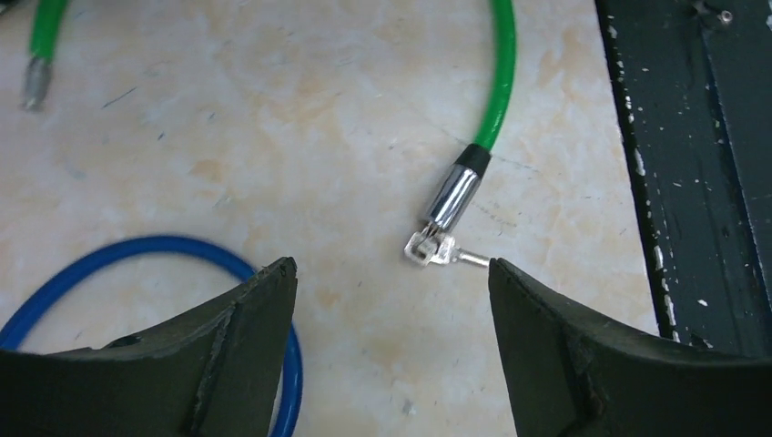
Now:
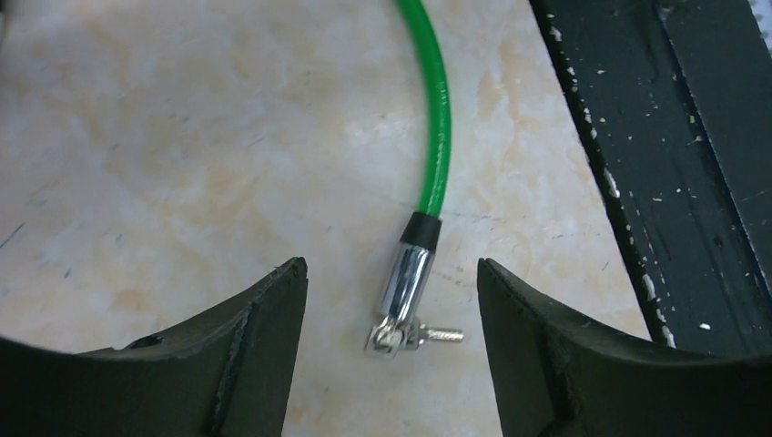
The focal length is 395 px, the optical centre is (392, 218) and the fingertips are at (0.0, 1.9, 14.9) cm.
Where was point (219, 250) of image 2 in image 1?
[294, 144]
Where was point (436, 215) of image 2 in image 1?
[488, 150]
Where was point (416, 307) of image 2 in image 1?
[455, 224]
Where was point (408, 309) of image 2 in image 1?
[449, 220]
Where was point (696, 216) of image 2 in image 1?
[709, 206]
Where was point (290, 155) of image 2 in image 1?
[372, 80]
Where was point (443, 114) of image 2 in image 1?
[509, 73]
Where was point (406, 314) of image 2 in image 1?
[447, 224]
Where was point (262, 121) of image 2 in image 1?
[354, 48]
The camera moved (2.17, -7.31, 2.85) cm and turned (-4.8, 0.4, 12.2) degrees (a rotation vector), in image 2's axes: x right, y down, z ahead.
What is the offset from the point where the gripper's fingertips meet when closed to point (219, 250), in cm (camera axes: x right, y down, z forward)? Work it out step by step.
In image 1: (294, 144)
Lens distortion: small
Corrected for the turn = (294, 144) rotated by (4.8, -0.4, -12.2) degrees = (272, 133)
Disparity in y = 133 - 250 = -117 px
Pixels from centre = 133 - 218 = -85 px
Depth = (focal length × move down - pixels from centre × move ahead) / disparity = (395 × (-7.31) - (-85) × 2.85) / (-117) = (-2887.45 - (-242.25)) / (-117) = -2645.2 / (-117) = 22.6 cm
Right of the camera = (x - centre x) × depth / focal length = (219 - 392) × 22.6 / 395 = -9.9 cm
Down from the camera = (y - centre y) × depth / focal length = (250 - 218) × 22.6 / 395 = 1.8 cm
Offset = (right, down, depth) - fingertips = (-9.9, 1.8, 22.6) - (0.0, 1.9, 14.9) = (-9.9, -0.1, 7.7) cm
Would the fingertips close on that exact spot? no
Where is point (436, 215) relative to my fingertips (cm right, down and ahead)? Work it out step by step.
In image 1: (488, 150)
Lens distortion: small
Corrected for the turn = (488, 150) rotated by (4.8, -0.4, -12.2) degrees = (467, 97)
Disparity in y = 97 - 215 = -118 px
Pixels from centre = 97 - 218 = -121 px
Depth = (focal length × move down - pixels from centre × move ahead) / disparity = (395 × (-7.31) - (-121) × 2.85) / (-118) = (-2887.45 - (-344.85)) / (-118) = -2542.6 / (-118) = 21.5 cm
Right of the camera = (x - centre x) × depth / focal length = (436 - 392) × 21.5 / 395 = 2.4 cm
Down from the camera = (y - centre y) × depth / focal length = (215 - 218) × 21.5 / 395 = -0.2 cm
Offset = (right, down, depth) - fingertips = (2.4, -0.2, 21.5) - (0.0, 1.9, 14.9) = (2.4, -2.1, 6.6) cm
Would the fingertips close on that exact spot? no
